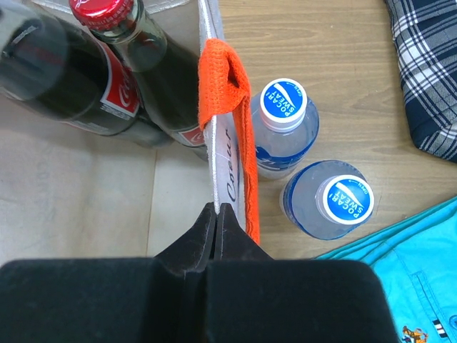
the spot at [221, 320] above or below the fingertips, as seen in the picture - below
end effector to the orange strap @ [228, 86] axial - 0.038 m
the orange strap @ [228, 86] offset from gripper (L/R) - right 0.006 m
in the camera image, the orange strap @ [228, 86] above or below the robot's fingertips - above
